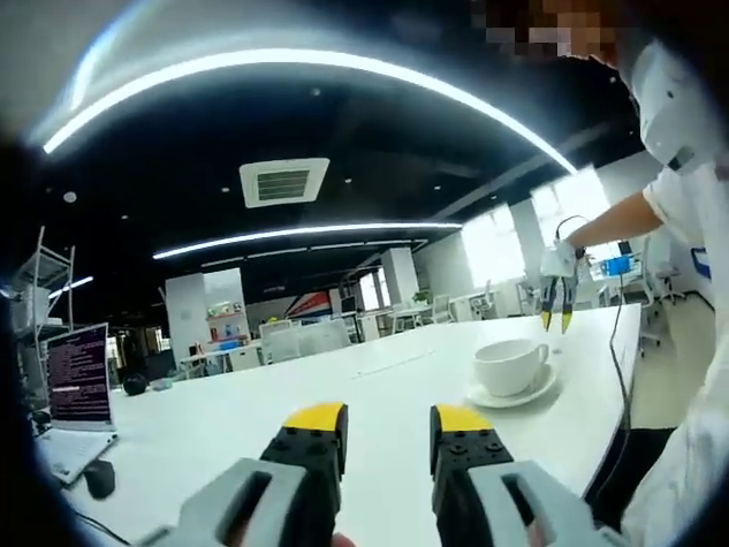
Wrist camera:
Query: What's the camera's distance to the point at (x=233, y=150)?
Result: Its depth is about 79.1 in.
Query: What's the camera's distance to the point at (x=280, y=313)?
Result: Its depth is about 212.6 in.
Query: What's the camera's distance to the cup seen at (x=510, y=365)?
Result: Its depth is about 10.2 in.
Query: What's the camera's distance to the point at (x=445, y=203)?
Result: Its depth is about 180.9 in.
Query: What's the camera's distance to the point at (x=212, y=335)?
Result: Its depth is about 139.7 in.
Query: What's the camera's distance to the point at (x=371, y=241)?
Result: Its depth is about 239.7 in.
